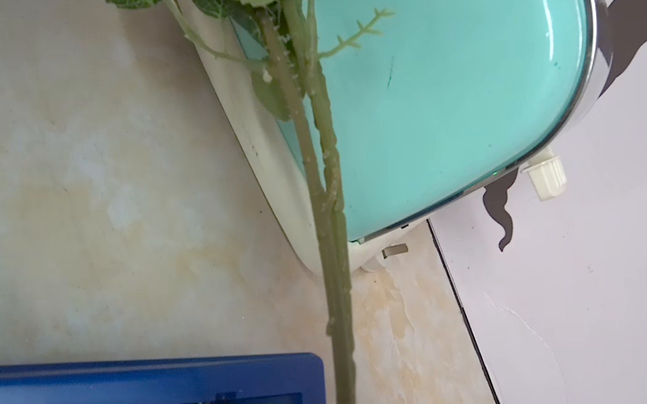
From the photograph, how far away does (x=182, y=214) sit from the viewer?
23.0 centimetres

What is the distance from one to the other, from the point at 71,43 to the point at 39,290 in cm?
11.5

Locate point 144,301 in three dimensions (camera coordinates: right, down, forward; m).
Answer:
(-0.084, 0.044, 0.202)

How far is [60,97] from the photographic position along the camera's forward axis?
0.206 meters

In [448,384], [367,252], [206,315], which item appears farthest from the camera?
[448,384]

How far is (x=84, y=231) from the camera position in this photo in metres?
0.194

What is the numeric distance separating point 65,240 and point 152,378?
0.084 metres

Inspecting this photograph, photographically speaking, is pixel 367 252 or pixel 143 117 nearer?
pixel 143 117

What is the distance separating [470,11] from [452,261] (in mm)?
336

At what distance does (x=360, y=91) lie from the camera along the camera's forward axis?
206 mm

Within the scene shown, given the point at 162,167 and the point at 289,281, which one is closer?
the point at 162,167

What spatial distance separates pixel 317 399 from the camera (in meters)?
0.171

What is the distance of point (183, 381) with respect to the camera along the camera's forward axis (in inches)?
5.54

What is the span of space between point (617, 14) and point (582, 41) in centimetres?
25.1

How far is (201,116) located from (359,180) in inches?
4.19

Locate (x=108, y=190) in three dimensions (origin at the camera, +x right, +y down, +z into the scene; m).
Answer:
(-0.102, -0.005, 0.207)

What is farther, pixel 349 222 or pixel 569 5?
pixel 349 222

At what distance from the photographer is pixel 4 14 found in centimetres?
20.1

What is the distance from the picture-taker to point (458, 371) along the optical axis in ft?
1.229

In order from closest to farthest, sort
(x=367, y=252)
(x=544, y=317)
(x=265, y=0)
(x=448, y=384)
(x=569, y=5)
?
(x=265, y=0) → (x=569, y=5) → (x=367, y=252) → (x=448, y=384) → (x=544, y=317)

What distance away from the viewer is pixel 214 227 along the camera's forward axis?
0.790ft

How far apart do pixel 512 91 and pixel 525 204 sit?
0.913 feet

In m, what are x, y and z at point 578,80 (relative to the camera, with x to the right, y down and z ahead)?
(0.103, -0.045, 0.162)
